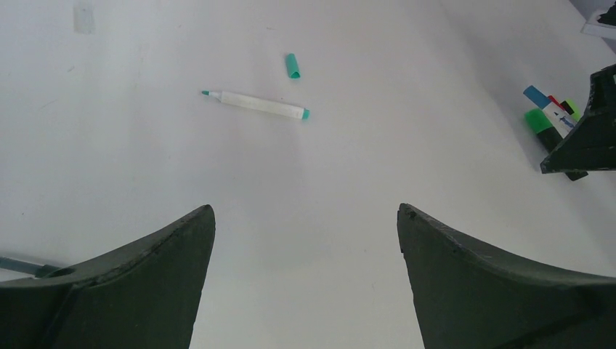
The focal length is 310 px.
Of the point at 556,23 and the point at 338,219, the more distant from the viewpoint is the point at 556,23.
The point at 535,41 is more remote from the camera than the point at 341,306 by 276 millimetres.
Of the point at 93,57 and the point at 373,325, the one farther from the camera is the point at 93,57.
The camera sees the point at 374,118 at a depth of 363 millimetres.
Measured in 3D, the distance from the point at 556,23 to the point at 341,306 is 671 millimetres.
